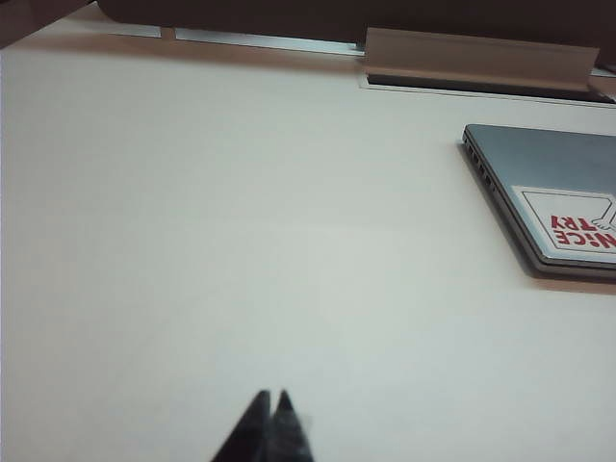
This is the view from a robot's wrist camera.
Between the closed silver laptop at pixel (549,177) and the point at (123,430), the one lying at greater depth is the closed silver laptop at pixel (549,177).
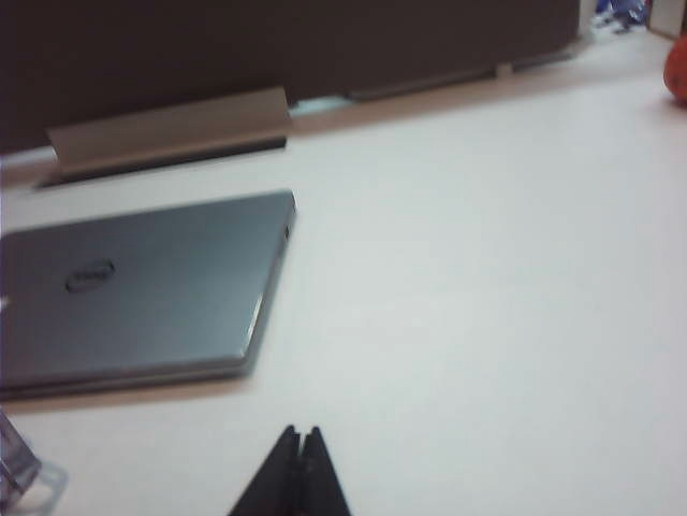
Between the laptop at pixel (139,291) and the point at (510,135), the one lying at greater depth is the point at (510,135).
